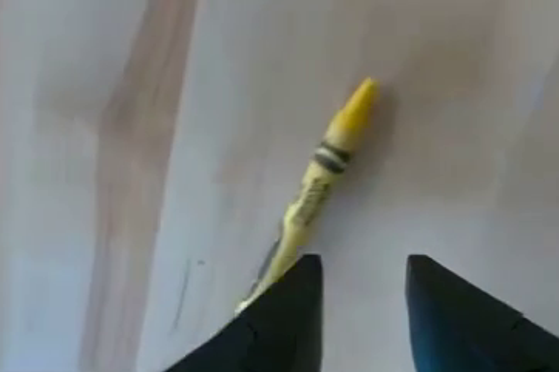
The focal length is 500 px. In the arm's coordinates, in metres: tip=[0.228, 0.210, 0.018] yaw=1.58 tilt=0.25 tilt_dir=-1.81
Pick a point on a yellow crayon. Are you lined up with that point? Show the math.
Yellow crayon: pixel (329, 170)
Where the gripper would land: (387, 235)
Offset right in the image ≈ -0.015 m
Offset up in the image ≈ 0.018 m
Image right, in the arm's axes = (cos(yaw), sin(yaw)) = (cos(1.58), sin(1.58)) = (-0.009, 1.000)
Image up, in the arm's axes = (-sin(yaw), cos(yaw)) = (-1.000, -0.009)
Move = offset right · image right + offset up · image up = -0.015 · (-0.009, 1.000) + 0.018 · (-1.000, -0.009) = (-0.018, -0.015) m
Target = tip + move = (0.228, 0.210) + (-0.018, -0.015) = (0.210, 0.195) m
Distance to move = √((-0.018)² + (-0.015)²) = 0.023 m
Lined up (within 0.02 m)? 0.023 ≥ 0.02, so no
